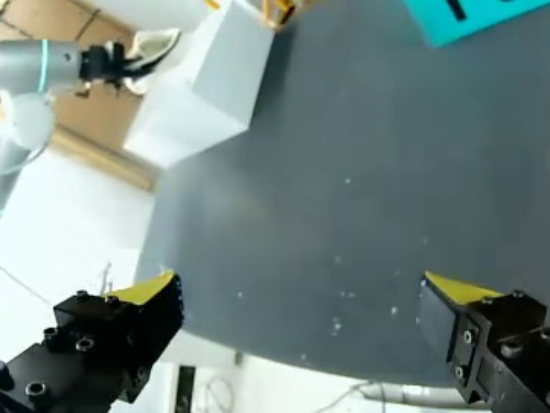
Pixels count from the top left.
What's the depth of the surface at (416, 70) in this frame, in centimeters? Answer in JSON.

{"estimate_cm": 35.7}

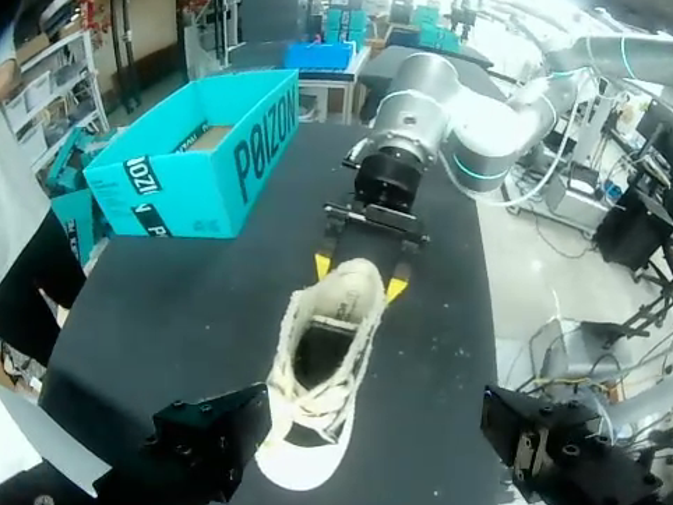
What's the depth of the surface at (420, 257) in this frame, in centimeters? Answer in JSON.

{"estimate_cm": 42.1}

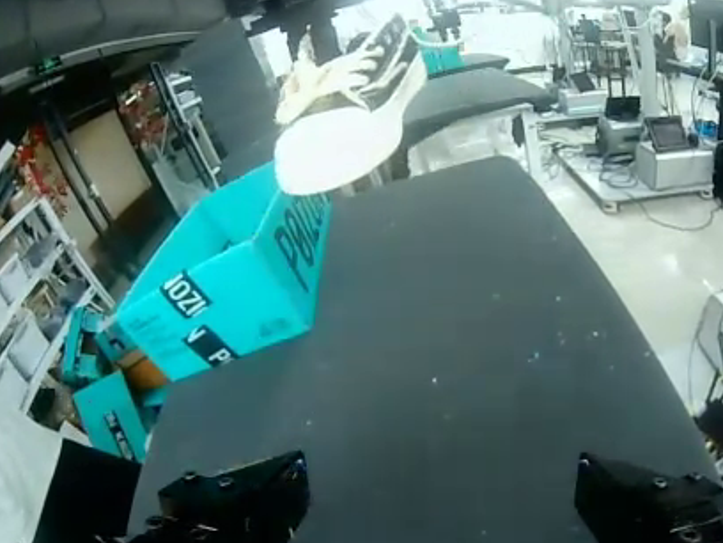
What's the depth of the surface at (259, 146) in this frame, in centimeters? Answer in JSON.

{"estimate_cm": 166.4}

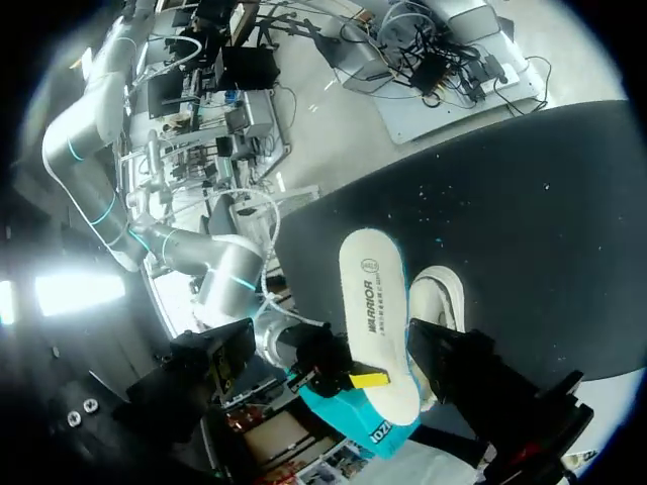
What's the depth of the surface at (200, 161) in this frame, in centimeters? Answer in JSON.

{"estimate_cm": 297.5}

